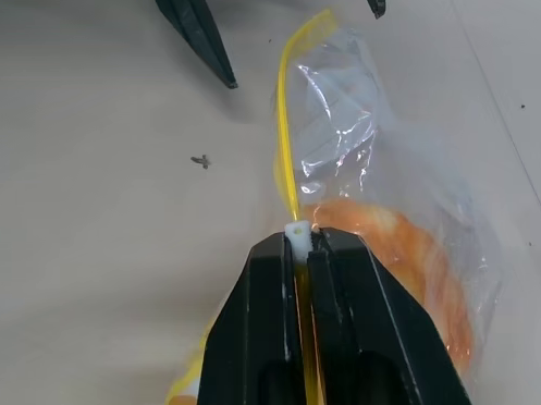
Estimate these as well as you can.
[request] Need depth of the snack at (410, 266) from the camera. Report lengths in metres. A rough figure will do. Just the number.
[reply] 0.15
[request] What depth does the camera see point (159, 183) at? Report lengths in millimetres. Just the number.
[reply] 178
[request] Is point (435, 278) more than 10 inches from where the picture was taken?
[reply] no
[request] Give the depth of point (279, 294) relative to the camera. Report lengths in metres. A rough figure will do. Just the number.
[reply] 0.07
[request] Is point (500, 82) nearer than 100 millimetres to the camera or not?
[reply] no
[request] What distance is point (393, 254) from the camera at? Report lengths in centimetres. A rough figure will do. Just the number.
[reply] 15
